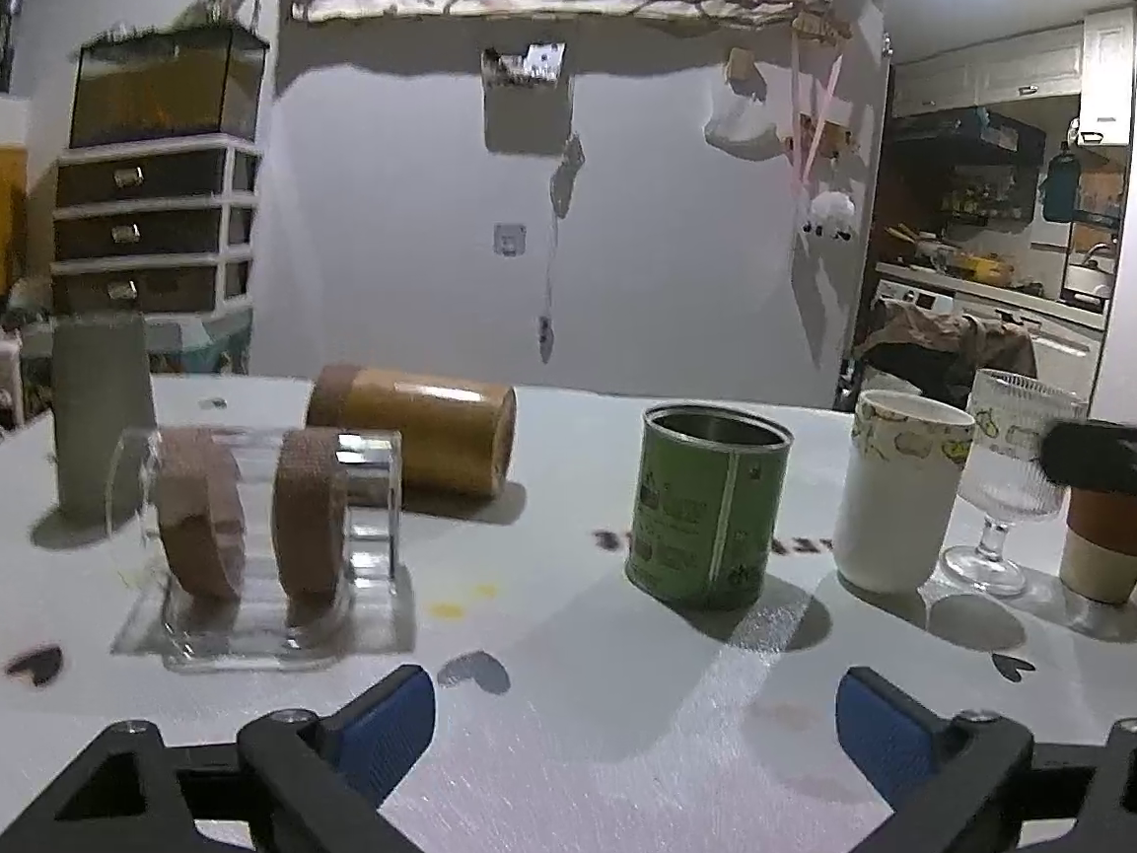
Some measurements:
- range the white table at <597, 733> to the grey cylinder at <100, 417> (inches): 12.9
- nearer item, the white table vs the grey cylinder: white table
- the green metal cup at <709, 519> span across (inches): 2.7
- est. distance the green metal cup at <709, 519> to the white patterned cup at <898, 500> (inches): 4.0
- depth at the green metal cup at <709, 519> (inches): 13.3
